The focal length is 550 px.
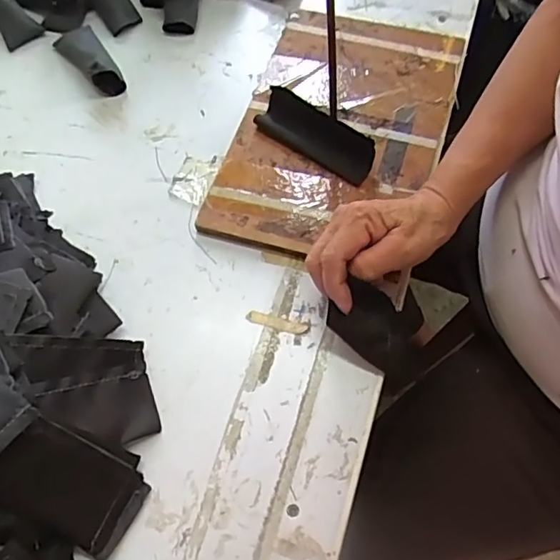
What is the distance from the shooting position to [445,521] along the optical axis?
0.423 metres

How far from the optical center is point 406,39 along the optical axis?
1.769 feet

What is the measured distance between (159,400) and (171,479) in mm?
58

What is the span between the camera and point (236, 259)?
46.4 centimetres

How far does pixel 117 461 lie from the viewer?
37.9 cm

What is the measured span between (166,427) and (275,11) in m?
0.441

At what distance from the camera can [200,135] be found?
1.726 feet

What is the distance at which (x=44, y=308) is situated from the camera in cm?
39.0

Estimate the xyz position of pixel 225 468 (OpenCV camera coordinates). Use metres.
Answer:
(-0.039, 0.134, 0.390)

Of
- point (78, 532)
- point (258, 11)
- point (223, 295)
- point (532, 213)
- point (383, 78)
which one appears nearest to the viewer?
point (78, 532)

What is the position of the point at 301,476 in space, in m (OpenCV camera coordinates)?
(0.015, 0.137, 0.381)

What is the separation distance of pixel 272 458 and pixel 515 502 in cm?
18.7

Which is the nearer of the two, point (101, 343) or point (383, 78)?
point (101, 343)

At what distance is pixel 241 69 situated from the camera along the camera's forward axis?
1.810 feet

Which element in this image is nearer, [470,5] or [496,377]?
[496,377]

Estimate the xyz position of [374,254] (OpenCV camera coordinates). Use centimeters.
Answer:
(6.5, -1.8, 37.8)

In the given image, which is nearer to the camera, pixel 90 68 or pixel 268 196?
pixel 268 196

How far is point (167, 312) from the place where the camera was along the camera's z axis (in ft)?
1.461

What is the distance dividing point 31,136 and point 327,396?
385 millimetres

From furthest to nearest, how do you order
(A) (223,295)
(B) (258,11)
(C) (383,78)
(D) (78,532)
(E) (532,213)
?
(B) (258,11), (C) (383,78), (A) (223,295), (E) (532,213), (D) (78,532)

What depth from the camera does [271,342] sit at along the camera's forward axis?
428 mm

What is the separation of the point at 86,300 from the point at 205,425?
13.3cm

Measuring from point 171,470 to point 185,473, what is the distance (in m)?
0.010
